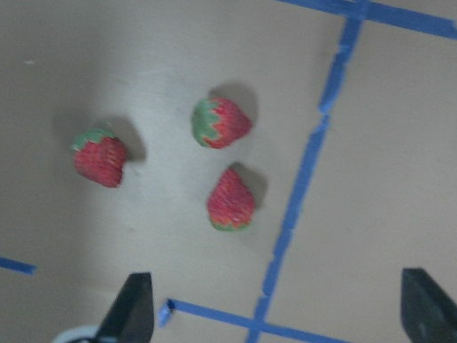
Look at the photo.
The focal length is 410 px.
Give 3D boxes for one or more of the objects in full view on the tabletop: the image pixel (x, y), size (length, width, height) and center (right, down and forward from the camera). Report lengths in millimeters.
1. red strawberry: [217, 123]; [30, 27, 30]; [-4, -32, 240] mm
2. red strawberry: [99, 156]; [35, 26, 29]; [-77, -11, 262] mm
3. red strawberry: [231, 206]; [29, 29, 28]; [3, 18, 264] mm

